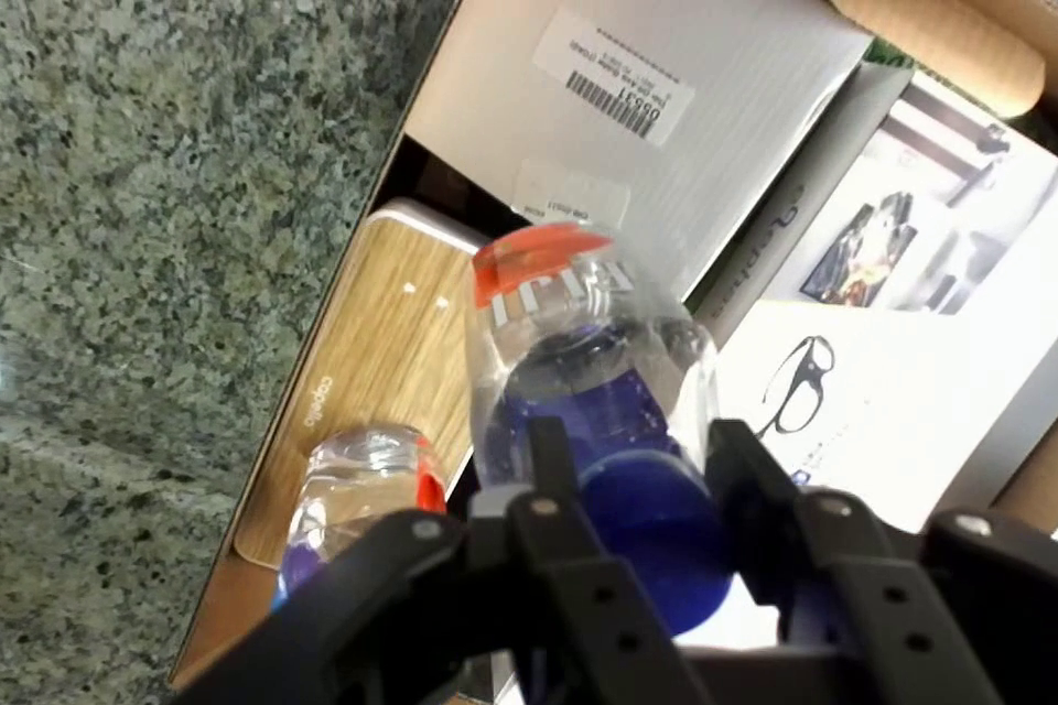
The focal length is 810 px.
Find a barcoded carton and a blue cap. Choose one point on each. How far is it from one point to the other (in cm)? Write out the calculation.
Barcoded carton: pixel (649, 142), depth ≈ 33.1 cm
Blue cap: pixel (654, 534), depth ≈ 14.4 cm
Gap in the image plane ≈ 13.4 cm
Depth gap = 33.1 − 14.4 = 18.7 cm
Distance = √(gap in the image plane² + depth gap²) = √(13.4² + 18.7²) = 23.0 cm
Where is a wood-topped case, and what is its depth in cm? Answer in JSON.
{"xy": [371, 310], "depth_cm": 38.1}
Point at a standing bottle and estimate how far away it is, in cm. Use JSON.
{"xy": [363, 485], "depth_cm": 35.1}
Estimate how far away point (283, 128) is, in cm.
50.5
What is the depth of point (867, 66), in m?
0.31
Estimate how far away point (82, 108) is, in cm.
49.2
